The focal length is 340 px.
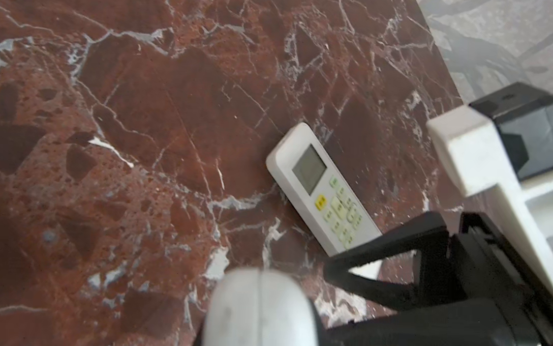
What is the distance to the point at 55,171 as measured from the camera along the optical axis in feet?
0.57

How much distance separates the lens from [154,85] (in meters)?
0.22

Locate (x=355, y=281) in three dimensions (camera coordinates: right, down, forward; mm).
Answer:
(49, 62, 229)

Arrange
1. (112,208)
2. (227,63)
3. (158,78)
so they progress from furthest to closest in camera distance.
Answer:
1. (227,63)
2. (158,78)
3. (112,208)

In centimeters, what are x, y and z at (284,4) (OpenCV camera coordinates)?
(0.8, -16.3, 33.6)

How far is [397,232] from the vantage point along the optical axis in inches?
8.63

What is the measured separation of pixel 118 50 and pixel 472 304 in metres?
0.23

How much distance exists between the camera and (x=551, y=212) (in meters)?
0.17

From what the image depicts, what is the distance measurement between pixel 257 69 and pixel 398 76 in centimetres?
26.2

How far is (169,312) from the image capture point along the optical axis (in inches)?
7.83

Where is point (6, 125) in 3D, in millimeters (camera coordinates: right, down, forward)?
(-134, -23, 164)

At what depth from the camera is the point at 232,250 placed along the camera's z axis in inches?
9.19

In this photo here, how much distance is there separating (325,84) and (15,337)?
0.974 feet

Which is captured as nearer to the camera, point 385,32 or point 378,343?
point 378,343

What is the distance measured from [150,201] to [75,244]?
0.141 feet

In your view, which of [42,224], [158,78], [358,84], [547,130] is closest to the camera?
[547,130]

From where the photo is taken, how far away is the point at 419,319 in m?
0.17

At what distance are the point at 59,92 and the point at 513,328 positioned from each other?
0.785 feet

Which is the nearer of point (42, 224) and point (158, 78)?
point (42, 224)

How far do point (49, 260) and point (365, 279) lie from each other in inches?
7.06

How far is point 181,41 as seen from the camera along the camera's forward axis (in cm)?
24.3

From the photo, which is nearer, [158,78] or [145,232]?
[145,232]

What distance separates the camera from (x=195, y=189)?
226mm
